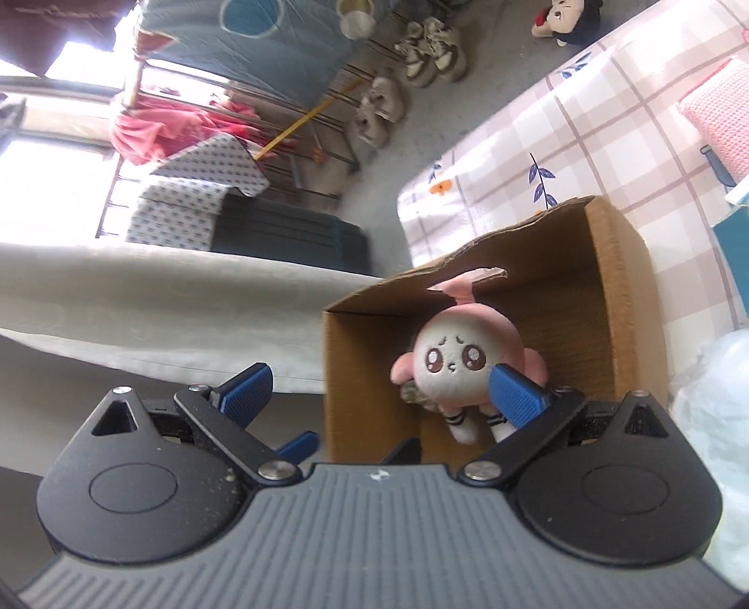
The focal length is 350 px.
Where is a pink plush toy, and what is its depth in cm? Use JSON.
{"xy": [456, 352], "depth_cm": 25.3}
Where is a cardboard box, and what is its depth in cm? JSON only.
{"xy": [578, 290], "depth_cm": 24.8}
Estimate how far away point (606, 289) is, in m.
0.133
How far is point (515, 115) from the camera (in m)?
0.305
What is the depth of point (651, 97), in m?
0.185
